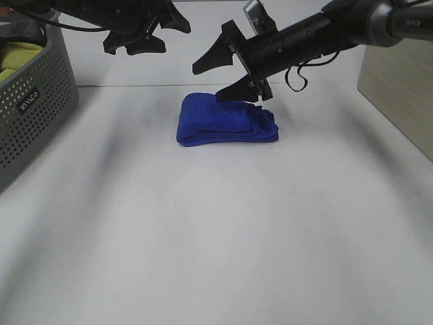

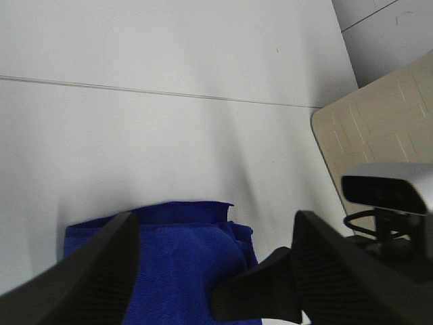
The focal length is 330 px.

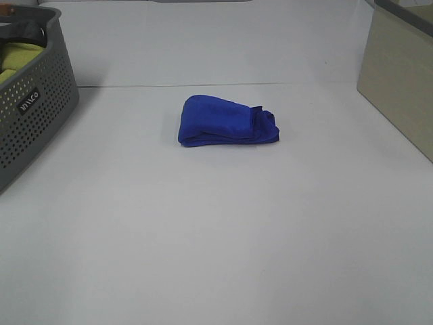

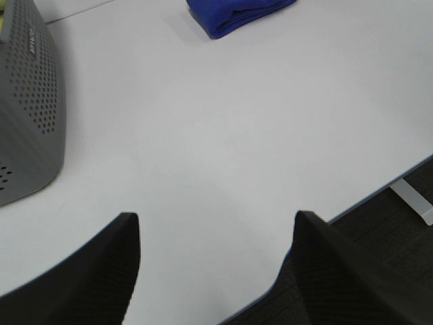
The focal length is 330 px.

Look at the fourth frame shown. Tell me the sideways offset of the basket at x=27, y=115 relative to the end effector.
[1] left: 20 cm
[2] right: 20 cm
[1] left: 20 cm
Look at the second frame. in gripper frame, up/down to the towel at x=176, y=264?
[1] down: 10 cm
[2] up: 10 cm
[1] down: 10 cm
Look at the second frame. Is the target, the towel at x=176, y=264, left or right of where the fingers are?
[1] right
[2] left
[2] left
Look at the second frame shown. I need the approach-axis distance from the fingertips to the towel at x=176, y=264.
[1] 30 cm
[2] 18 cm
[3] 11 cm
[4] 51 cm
[3] 11 cm
